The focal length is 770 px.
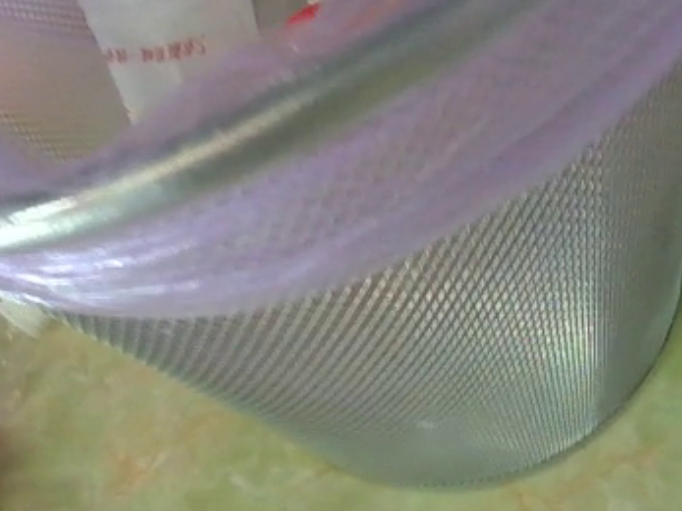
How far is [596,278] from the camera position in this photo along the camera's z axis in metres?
0.194

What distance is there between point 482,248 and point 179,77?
0.165 metres

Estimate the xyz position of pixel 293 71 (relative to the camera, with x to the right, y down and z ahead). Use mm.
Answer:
(-6, -22, 91)

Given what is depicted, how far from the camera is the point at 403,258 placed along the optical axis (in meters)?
0.134

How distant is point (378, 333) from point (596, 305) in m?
0.071

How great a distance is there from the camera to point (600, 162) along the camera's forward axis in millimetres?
150

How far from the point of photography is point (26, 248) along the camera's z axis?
0.330 feet

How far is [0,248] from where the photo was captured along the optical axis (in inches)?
3.98

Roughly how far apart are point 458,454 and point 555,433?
1.61 inches

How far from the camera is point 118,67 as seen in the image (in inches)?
11.33

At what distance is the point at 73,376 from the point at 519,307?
13.00 inches

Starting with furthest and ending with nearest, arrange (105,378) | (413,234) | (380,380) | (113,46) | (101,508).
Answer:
(105,378) > (101,508) > (113,46) > (380,380) > (413,234)

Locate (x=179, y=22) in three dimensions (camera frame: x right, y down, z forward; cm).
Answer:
(-5.7, -8.3, 26.9)

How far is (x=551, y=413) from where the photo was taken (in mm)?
264

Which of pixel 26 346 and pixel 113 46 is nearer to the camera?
pixel 113 46

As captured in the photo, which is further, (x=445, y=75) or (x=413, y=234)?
(x=413, y=234)

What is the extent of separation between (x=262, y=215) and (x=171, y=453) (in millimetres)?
320

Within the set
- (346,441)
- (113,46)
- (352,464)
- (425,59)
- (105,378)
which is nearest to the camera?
(425,59)

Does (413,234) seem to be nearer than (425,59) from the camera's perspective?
No

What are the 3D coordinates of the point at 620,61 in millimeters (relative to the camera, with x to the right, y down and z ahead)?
(39, -27, 114)

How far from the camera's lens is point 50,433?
425 mm

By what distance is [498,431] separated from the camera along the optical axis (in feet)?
0.849
